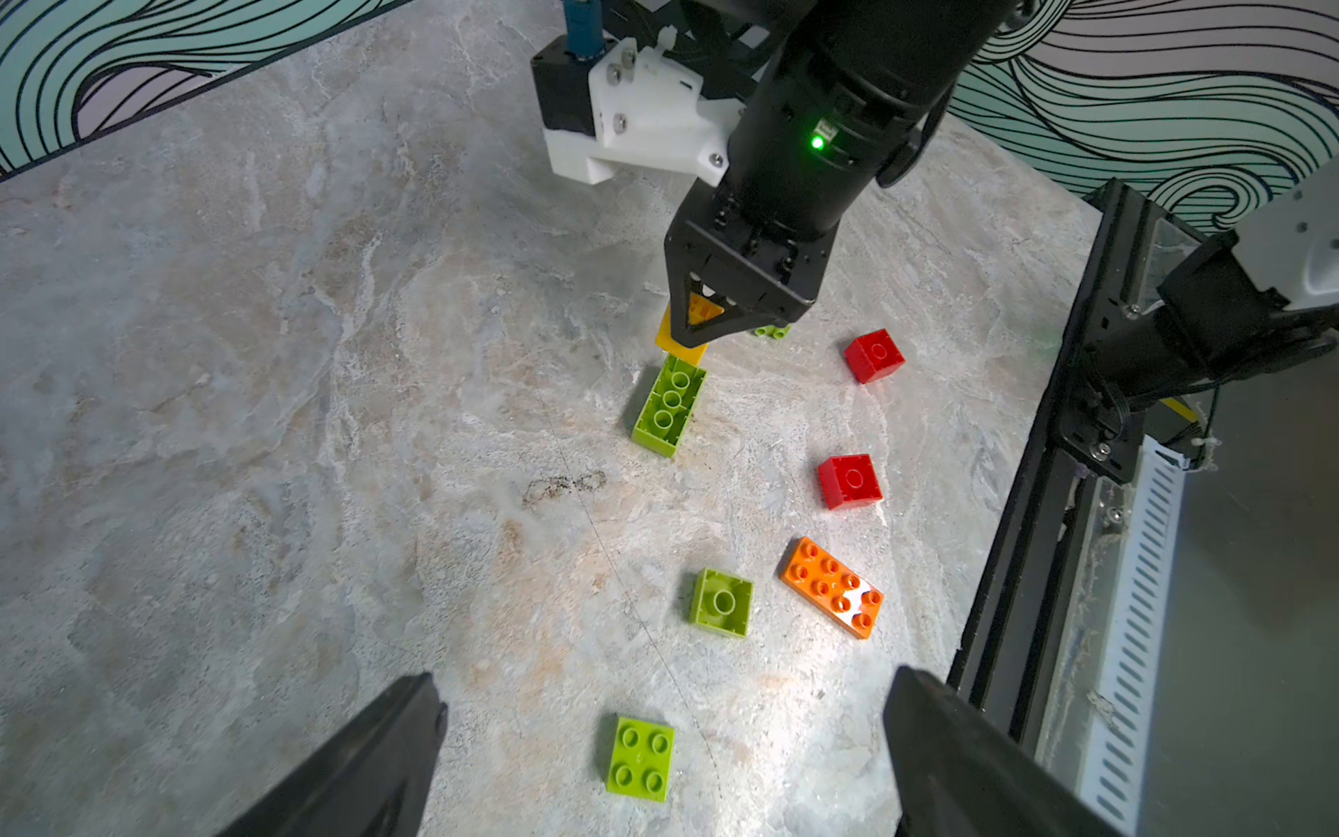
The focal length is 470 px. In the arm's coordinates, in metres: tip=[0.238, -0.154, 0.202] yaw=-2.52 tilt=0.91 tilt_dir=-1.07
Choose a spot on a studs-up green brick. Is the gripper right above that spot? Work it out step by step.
Studs-up green brick: at (640, 758)
Going straight down, the gripper lands at: (610, 668)
Error right in the image ≈ 0.018 m
Error up in the image ≈ -0.041 m
Image right, in the arm's axes = (cos(yaw), sin(yaw)) = (cos(-2.52), sin(-2.52)) = (-0.813, -0.582)
Image up, in the arm's axes = (-sin(yaw), cos(yaw)) = (0.582, -0.813)
Move = error right × image right + error up × image up = 0.018 × (-0.813, -0.582) + (-0.041) × (0.582, -0.813) = (-0.038, 0.023) m
Goal = tip + move = (0.238, -0.154) + (-0.038, 0.023) = (0.200, -0.131) m
Distance to move = √((-0.038)² + 0.023²) = 0.044 m
Lined up (within 0.02 m)? 0.044 ≥ 0.02, so no
